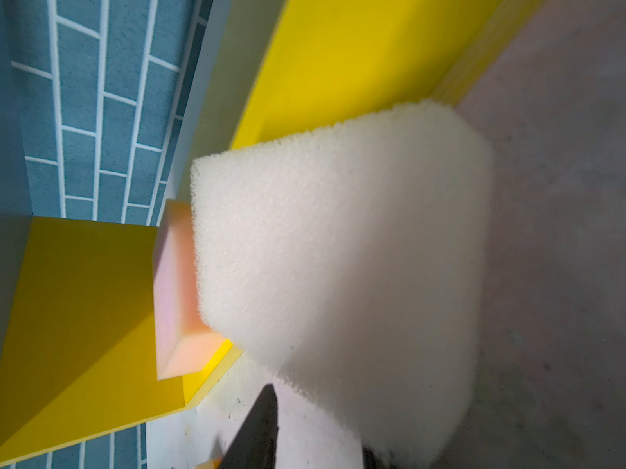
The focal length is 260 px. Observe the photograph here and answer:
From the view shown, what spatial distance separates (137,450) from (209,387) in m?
0.447

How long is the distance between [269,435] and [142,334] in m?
0.230

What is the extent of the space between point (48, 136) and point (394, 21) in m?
0.473

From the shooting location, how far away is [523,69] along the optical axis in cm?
6.6

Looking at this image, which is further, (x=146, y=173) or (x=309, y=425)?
(x=146, y=173)

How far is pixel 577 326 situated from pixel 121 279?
1.083 feet

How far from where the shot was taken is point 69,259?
25.7cm

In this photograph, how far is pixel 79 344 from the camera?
220mm

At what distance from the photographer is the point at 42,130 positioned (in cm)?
35.4

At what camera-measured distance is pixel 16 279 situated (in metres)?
0.221

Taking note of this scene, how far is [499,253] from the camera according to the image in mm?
66

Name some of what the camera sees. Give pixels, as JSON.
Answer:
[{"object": "white sponge", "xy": [339, 264]}]

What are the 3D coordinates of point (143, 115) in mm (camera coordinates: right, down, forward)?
(-240, -157, 383)

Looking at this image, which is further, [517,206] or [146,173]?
[146,173]

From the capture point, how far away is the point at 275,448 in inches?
3.31

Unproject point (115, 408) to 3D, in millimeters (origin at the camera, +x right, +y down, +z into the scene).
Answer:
(-157, 130, 206)

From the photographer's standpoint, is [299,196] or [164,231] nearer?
[299,196]

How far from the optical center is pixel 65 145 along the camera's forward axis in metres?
0.376
